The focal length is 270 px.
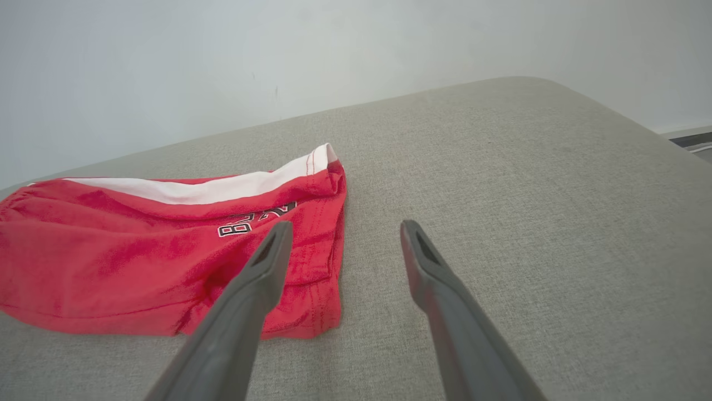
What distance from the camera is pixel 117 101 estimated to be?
50.7 cm

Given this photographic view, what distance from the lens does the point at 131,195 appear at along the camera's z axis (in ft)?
0.76

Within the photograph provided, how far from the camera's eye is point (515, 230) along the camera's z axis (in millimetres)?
181

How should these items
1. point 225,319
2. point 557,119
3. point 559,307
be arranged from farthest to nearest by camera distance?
point 557,119
point 559,307
point 225,319

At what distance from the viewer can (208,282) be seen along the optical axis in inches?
6.75

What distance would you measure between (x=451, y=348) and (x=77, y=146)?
2.670 feet

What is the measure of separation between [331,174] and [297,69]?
15.52 inches

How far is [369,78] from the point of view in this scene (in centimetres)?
51.2

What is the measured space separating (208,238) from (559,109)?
368 millimetres

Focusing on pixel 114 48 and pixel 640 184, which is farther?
pixel 114 48

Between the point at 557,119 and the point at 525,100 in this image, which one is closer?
the point at 557,119

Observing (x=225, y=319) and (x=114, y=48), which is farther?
(x=114, y=48)

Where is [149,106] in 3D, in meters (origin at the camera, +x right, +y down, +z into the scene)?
(-0.405, -0.225, 0.517)

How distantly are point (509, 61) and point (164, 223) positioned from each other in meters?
0.61

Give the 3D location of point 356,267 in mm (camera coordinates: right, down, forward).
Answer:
(0, 30, 180)

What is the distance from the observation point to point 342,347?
0.15m

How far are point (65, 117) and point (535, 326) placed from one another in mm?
820

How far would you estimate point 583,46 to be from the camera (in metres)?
0.48

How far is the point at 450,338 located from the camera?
0.07 m

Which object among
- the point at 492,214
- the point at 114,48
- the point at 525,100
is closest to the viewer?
the point at 492,214

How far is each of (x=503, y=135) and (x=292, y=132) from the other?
238 mm

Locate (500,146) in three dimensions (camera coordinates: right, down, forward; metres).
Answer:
(0.132, -0.070, 0.250)

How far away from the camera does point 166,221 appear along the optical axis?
221 millimetres
